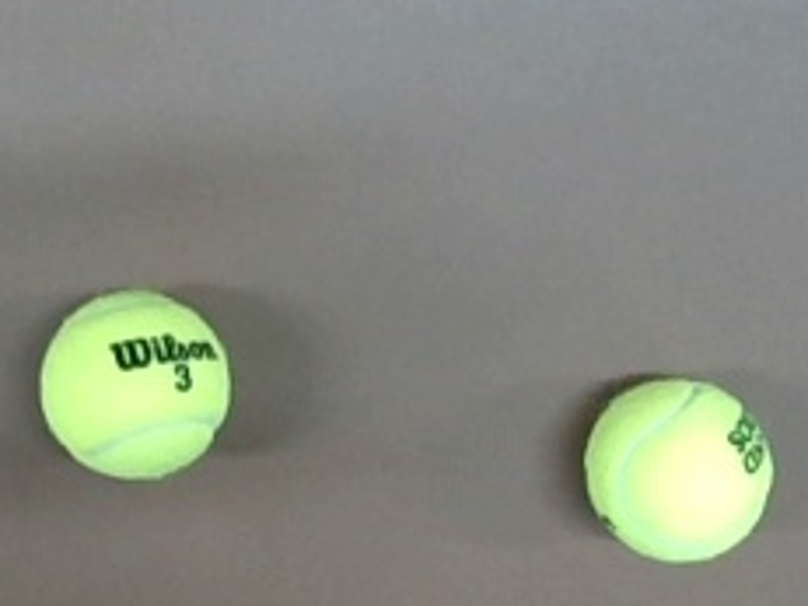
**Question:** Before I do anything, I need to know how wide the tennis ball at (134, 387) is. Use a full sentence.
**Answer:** The width across the tennis ball at (134, 387) works out to 6.6 cm.

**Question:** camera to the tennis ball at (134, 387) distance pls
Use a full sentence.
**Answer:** Measured from the camera, the tennis ball at (134, 387) is 46.6 cm away.

